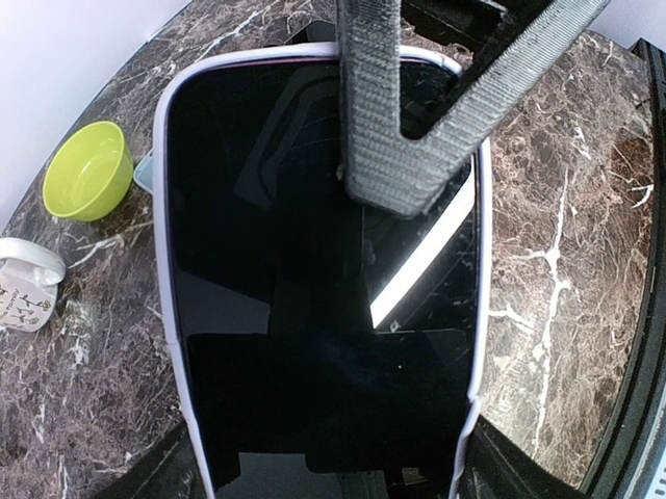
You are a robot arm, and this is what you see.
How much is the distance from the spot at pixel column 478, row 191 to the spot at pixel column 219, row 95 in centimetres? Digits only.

5.9

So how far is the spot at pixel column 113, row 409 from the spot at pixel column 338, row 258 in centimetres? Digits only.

30.7

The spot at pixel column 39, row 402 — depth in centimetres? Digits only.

27.0

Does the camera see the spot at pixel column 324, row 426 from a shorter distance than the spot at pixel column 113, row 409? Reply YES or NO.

YES

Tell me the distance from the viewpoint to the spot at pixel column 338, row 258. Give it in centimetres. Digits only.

7.4

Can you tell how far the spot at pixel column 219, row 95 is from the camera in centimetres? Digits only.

6.9

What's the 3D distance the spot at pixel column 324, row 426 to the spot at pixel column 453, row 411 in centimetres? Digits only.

3.2

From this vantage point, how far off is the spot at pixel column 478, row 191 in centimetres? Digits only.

7.2

